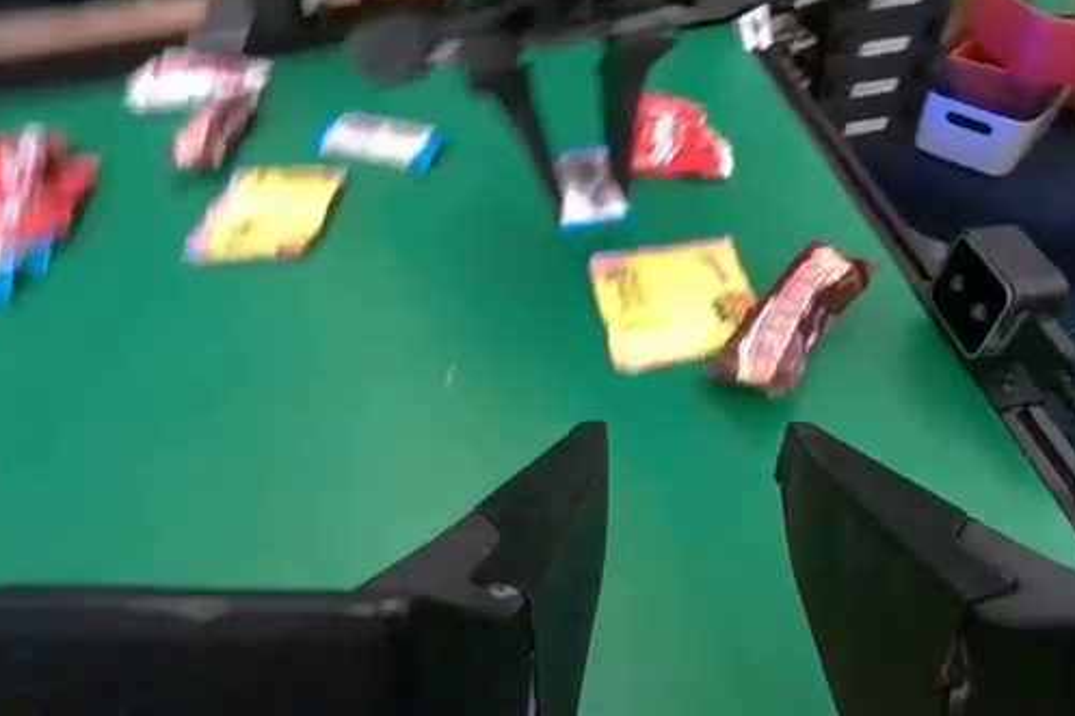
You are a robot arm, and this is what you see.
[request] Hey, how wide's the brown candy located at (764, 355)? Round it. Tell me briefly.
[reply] The breadth of the brown candy located at (764, 355) is about 0.03 metres.
